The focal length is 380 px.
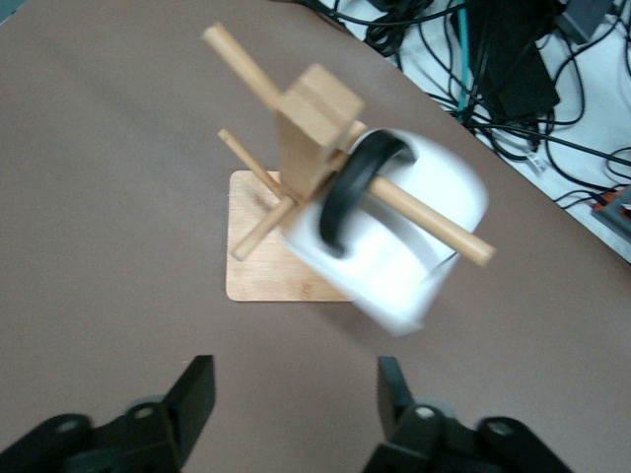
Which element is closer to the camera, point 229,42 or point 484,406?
point 229,42

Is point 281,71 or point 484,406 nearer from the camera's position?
point 484,406

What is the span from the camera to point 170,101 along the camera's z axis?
1.611 feet

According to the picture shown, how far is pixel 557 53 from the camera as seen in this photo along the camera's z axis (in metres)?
0.55

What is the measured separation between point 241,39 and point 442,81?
28.1cm

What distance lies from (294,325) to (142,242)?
21.1 centimetres

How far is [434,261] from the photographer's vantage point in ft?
0.65

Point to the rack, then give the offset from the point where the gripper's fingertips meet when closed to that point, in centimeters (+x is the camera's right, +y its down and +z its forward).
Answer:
[315,109], offset (0.9, -11.2, -1.9)

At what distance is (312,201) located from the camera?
213 millimetres

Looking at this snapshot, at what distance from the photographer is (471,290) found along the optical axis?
49.0 cm

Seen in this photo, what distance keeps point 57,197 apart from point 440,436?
0.51 m

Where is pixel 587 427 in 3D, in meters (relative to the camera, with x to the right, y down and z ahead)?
(0.339, 0.236, 0.479)

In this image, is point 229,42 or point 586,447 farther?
point 586,447

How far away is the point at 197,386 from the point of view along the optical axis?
13.6 centimetres

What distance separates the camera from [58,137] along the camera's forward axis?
1.552 feet

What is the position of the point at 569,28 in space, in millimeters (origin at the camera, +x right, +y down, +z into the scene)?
(359, -304, 542)

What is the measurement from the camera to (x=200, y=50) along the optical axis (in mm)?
503

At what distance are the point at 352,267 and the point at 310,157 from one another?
59mm
